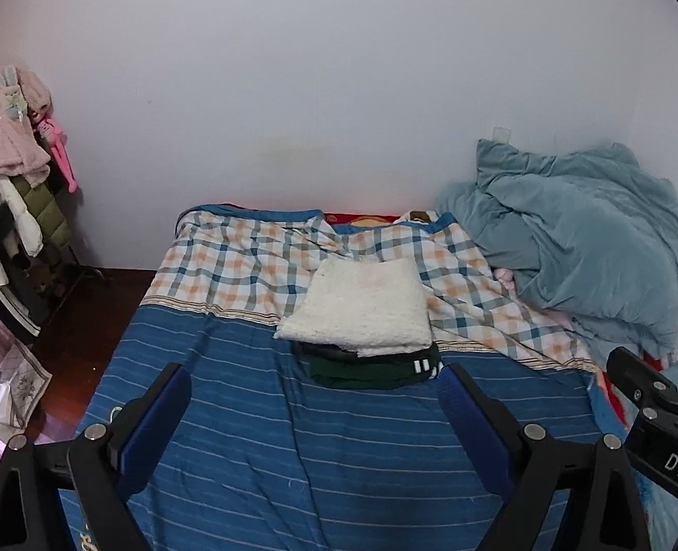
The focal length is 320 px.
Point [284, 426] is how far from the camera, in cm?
about 60.1 cm
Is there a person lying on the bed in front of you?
No, nobody is lying on the bed.
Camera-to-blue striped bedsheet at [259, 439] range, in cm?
about 57.1 cm
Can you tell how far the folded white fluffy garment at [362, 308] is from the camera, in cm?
about 64.7 cm
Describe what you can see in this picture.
A bed with a blue striped and plaid cover holds a small stack of folded clothes, with a rumpled light blue blanket on the right, clothes hanging on the left, and dark gripper parts in the foreground.
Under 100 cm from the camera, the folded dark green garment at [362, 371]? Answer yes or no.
yes
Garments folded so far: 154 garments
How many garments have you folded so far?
154 garments
